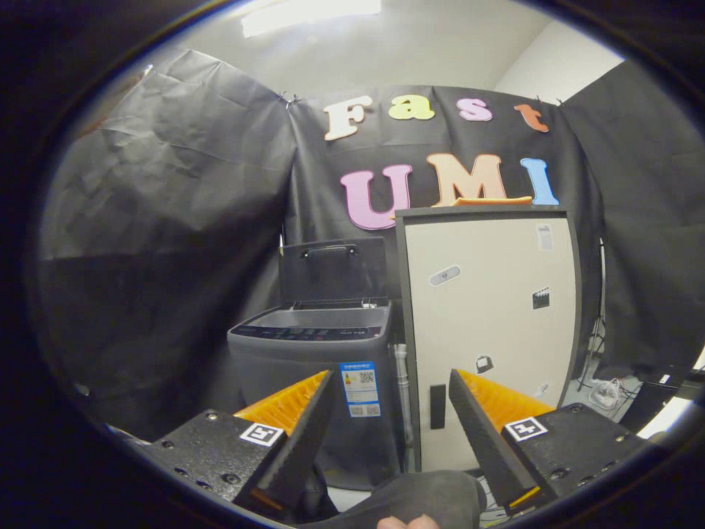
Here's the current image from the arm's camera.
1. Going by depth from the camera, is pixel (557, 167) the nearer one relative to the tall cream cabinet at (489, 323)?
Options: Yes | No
No
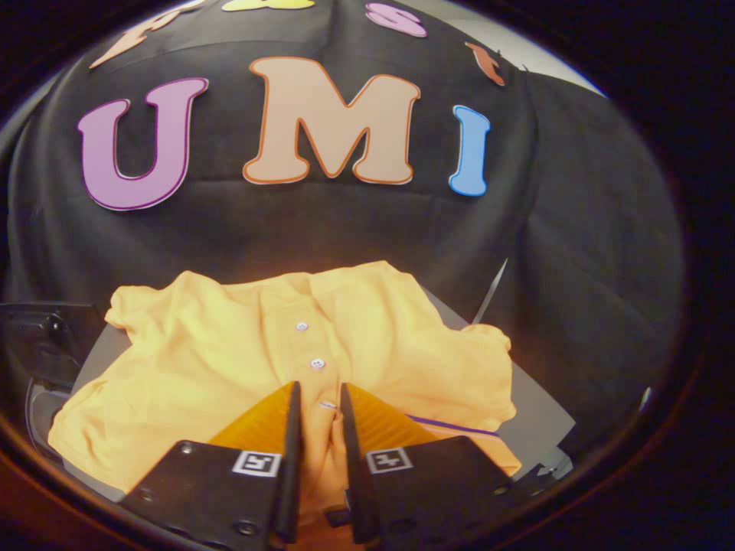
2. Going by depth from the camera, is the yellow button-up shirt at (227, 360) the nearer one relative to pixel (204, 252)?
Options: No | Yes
Yes
